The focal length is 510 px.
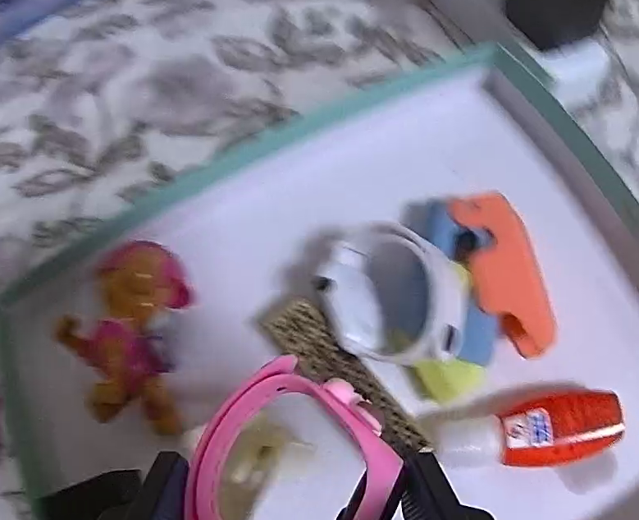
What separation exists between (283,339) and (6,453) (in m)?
0.165

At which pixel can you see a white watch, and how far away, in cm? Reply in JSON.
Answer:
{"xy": [392, 294], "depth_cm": 20.3}

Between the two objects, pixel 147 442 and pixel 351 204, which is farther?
pixel 351 204

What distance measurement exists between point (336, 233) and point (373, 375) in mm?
72

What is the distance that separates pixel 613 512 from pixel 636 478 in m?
0.018

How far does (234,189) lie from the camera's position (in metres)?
0.243

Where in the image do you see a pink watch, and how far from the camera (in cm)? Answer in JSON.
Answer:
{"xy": [298, 499], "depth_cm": 18.7}

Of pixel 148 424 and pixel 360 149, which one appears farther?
pixel 360 149

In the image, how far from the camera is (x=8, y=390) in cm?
20.0

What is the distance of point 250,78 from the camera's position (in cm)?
28.5

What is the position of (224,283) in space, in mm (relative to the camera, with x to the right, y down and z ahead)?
(-44, 11, 231)

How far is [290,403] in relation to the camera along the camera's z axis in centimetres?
20.1

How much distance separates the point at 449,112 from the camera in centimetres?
25.4

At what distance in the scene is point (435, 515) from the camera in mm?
86

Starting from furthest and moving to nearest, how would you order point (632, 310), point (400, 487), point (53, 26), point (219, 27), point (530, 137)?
point (53, 26) → point (219, 27) → point (530, 137) → point (632, 310) → point (400, 487)

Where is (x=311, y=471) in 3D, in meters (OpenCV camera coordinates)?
(-0.003, 0.085, 0.191)

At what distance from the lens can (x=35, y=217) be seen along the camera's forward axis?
269 mm

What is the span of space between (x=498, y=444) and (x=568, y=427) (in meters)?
0.029

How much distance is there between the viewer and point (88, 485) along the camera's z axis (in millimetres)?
171
